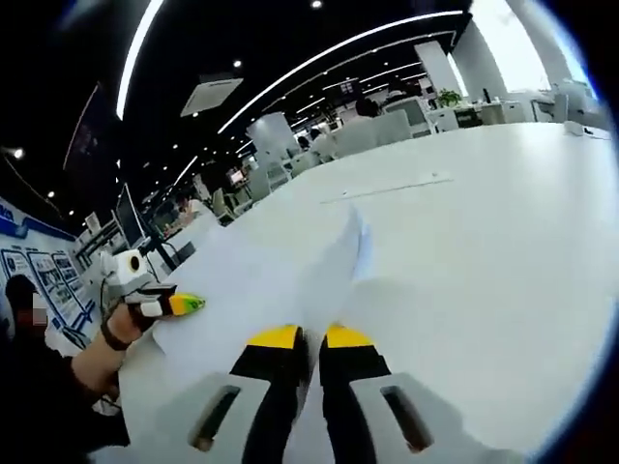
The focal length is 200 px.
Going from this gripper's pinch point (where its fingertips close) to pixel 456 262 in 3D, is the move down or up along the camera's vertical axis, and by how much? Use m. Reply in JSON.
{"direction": "up", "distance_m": 0.029}

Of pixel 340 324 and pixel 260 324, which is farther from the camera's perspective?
pixel 260 324

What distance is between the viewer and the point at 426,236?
20.9cm

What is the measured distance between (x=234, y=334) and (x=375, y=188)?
1.235 feet

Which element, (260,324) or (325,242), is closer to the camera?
(260,324)

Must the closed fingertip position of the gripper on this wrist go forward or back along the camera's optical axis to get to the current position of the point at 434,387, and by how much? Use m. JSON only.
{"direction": "back", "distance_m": 0.049}

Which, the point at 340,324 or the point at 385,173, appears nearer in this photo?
the point at 340,324

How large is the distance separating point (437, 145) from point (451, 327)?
0.64 metres

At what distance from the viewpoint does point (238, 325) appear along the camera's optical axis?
0.704 feet

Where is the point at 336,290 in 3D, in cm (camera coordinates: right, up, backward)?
(2.7, -5.7, -20.3)

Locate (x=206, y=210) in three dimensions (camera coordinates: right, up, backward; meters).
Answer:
(-1.328, 0.315, -2.373)

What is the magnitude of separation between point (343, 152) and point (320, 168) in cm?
20.0

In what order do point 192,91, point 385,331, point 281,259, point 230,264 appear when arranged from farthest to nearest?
point 192,91, point 230,264, point 281,259, point 385,331

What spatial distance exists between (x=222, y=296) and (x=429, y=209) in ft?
1.11

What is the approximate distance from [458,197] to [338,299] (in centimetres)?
22.8

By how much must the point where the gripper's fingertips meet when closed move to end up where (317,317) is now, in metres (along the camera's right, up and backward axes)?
(-0.004, -0.022, -0.052)

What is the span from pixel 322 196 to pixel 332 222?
0.636 feet

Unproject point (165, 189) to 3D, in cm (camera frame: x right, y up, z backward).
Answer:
(-436.0, 135.8, -495.1)

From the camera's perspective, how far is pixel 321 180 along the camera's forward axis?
73.9 centimetres

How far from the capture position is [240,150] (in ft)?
17.98

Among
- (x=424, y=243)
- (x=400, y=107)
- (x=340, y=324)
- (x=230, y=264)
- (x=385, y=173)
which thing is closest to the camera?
(x=340, y=324)

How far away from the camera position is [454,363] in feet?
0.28

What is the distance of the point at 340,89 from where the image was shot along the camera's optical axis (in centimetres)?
236.2

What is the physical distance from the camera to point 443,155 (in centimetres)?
42.4

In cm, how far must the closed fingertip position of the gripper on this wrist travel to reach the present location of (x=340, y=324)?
4.3

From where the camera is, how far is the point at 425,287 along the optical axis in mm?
152

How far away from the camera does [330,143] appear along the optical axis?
133.57 inches
